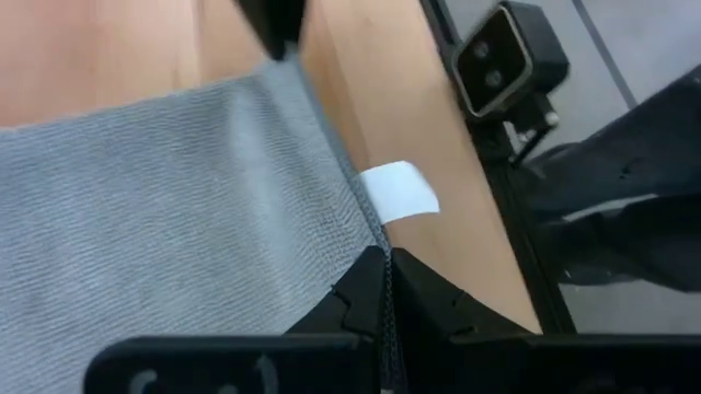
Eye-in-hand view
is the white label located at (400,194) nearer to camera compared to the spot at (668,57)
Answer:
Yes
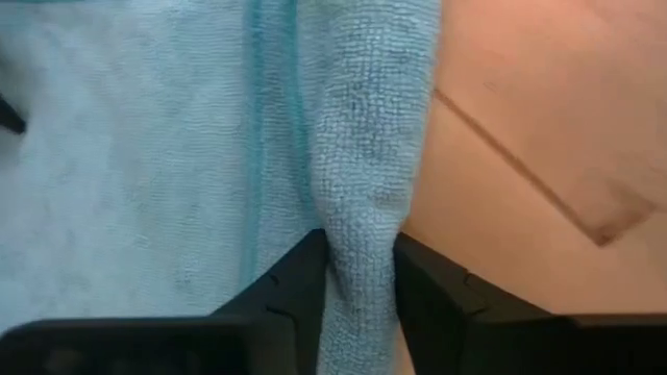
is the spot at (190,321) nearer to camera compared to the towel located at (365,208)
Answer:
Yes
